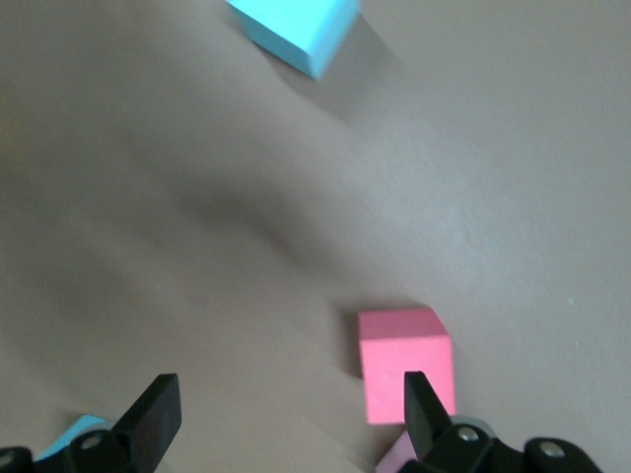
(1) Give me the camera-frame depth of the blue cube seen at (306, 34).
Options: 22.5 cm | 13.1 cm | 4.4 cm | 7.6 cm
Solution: 22.5 cm
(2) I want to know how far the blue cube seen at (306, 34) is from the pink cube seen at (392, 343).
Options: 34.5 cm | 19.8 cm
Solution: 19.8 cm
